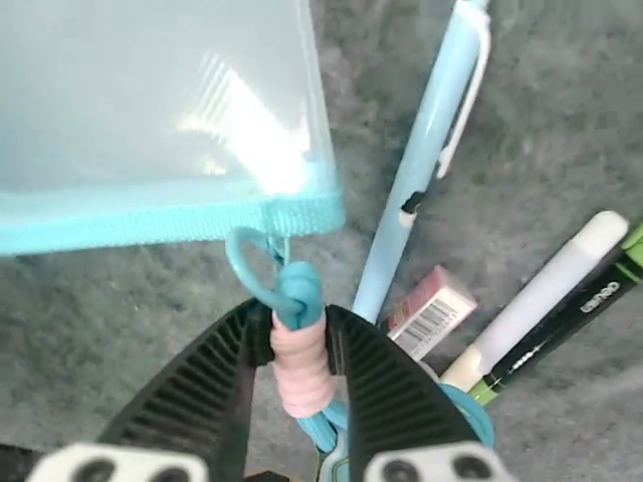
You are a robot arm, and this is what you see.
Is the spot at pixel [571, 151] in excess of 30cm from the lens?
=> No
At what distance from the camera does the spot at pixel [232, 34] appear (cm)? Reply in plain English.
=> The distance from the camera to the spot at pixel [232, 34] comes out to 13.2cm.
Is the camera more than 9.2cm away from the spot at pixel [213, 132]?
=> Yes
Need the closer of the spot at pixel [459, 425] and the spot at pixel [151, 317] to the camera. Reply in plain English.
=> In the depth comparison of the spot at pixel [459, 425] and the spot at pixel [151, 317], the closer one is the spot at pixel [459, 425].
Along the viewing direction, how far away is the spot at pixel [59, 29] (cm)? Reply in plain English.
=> As far as I can tell, the spot at pixel [59, 29] is 13.1cm from the camera.
